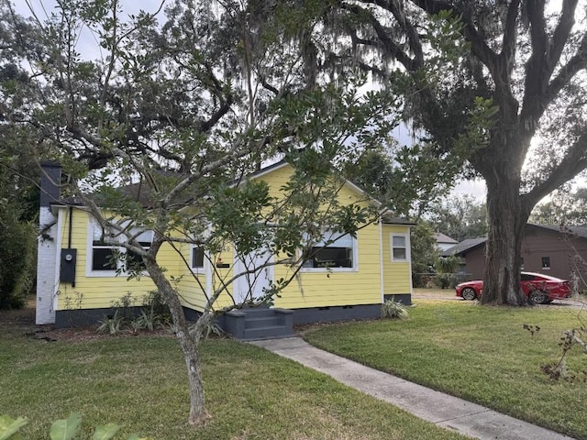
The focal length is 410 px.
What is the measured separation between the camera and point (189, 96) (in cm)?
1409

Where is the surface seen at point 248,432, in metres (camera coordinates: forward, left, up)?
(3.72, 0.41, -1.94)

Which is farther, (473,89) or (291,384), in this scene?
(473,89)

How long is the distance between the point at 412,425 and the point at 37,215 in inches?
677

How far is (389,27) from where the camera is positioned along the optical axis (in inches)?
512

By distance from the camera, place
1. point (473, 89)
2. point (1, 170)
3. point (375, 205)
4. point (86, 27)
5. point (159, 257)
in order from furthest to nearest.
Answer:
point (473, 89) → point (159, 257) → point (1, 170) → point (86, 27) → point (375, 205)

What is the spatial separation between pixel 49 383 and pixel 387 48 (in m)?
12.5

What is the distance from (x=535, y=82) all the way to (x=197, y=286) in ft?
40.8

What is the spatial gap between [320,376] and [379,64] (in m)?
10.9

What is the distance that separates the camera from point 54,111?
4031mm

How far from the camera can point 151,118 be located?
13.5m

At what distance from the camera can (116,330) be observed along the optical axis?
8.76m

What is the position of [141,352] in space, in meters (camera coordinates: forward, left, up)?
(6.91, 2.58, -2.25)

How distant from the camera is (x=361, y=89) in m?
3.98

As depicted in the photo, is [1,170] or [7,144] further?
[1,170]

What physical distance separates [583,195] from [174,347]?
1661 inches

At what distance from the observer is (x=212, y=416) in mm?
3980

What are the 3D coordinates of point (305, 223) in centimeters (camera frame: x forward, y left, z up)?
(346, -11, -3)

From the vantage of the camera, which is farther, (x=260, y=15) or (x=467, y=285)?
(x=467, y=285)

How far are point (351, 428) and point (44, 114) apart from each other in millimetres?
4318

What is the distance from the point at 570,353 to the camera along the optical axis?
22.0 feet

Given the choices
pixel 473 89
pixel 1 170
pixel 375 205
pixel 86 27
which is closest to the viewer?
pixel 375 205

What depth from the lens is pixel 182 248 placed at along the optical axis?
10312 mm
